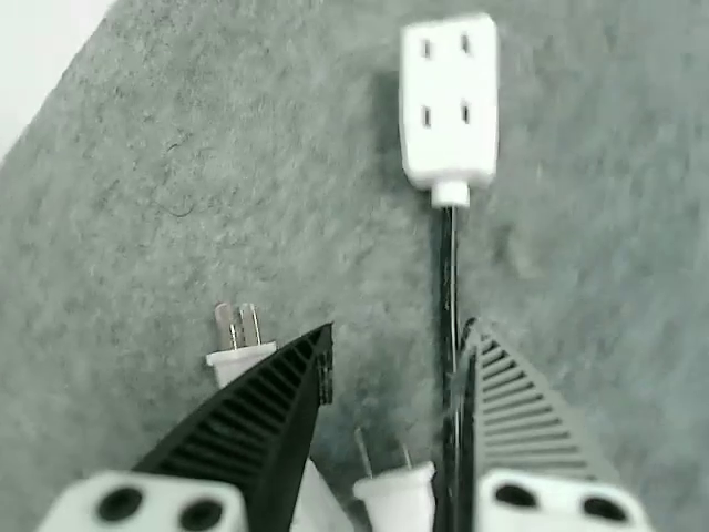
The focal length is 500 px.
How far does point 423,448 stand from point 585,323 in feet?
0.203

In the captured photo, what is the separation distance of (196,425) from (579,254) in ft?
0.388

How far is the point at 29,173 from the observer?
22.6cm

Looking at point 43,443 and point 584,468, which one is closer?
point 584,468

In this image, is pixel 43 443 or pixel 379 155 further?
pixel 43 443

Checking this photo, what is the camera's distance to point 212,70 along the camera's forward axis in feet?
0.662

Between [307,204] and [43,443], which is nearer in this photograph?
[307,204]

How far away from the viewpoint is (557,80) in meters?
0.160

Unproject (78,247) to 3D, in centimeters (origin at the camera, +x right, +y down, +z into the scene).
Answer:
(-11.6, -0.8, 21.1)

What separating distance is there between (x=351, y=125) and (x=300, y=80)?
0.029 m

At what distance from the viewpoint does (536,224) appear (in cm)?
15.6

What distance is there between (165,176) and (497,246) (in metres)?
0.132

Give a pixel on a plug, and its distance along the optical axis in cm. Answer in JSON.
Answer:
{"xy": [396, 492], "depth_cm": 14.5}

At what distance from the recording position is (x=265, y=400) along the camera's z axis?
100 mm

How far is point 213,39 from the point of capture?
204 mm

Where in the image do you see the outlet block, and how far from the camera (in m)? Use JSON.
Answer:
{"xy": [449, 100], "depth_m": 0.157}

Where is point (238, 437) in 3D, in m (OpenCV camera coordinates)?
(-0.021, 0.031, 0.090)

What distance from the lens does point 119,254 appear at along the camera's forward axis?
20.4 centimetres

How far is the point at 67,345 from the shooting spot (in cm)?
20.6
